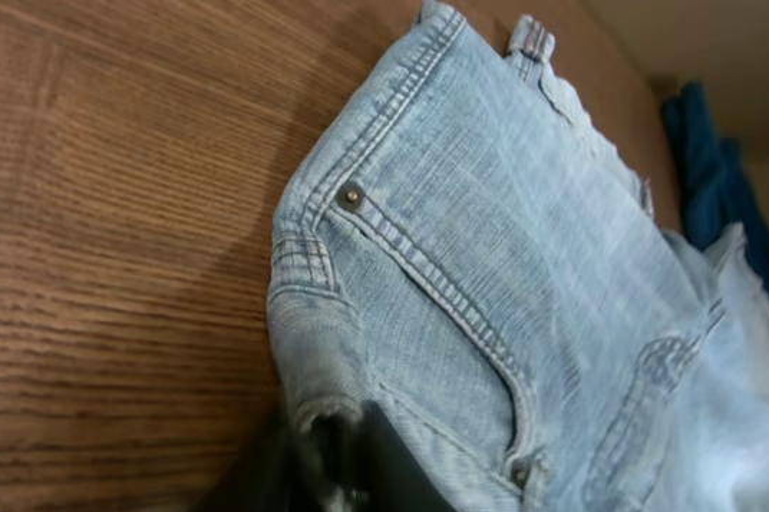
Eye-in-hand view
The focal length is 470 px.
- Which way is the denim @ (491, 303) from the fingertips, left or right, and how far? A rough figure will do.
- 0.06m to the right.
- How far does the hand have to reach forward to get level with the denim @ (491, 303)? A rough figure will do.
- The denim @ (491, 303): 0.08m.
